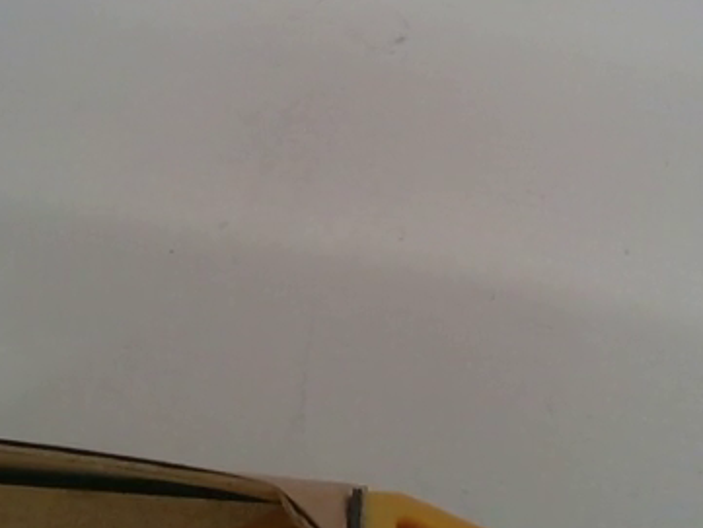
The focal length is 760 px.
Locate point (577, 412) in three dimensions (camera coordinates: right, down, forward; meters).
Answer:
(0.062, 0.040, 0.208)

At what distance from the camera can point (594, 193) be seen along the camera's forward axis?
0.242 metres

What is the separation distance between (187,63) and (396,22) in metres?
0.080

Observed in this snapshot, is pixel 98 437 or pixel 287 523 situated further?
pixel 98 437

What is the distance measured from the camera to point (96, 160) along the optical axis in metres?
0.267

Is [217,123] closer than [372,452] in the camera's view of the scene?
No

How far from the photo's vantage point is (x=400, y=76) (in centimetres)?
27.4

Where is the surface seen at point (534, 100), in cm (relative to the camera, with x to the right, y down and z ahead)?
(6.4, -5.7, 26.3)

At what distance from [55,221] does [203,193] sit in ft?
0.166

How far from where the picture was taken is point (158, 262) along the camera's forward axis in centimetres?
24.4

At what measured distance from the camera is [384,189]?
0.250 metres

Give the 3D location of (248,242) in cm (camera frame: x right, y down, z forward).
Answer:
(-3.3, -0.7, 24.5)

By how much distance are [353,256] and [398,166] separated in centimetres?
3.7

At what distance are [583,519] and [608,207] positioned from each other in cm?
9.7

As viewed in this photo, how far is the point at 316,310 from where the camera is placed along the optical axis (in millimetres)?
230

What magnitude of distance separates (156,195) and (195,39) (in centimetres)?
7.3

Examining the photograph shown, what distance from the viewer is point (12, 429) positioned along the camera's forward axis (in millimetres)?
220

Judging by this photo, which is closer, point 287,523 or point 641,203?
point 287,523

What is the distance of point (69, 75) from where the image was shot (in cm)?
28.9

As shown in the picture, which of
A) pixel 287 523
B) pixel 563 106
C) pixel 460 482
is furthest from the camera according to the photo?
pixel 563 106

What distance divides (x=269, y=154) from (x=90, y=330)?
0.270 feet

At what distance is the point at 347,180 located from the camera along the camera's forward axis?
0.831ft

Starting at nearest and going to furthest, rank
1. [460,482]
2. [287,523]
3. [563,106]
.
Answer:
[287,523] → [460,482] → [563,106]
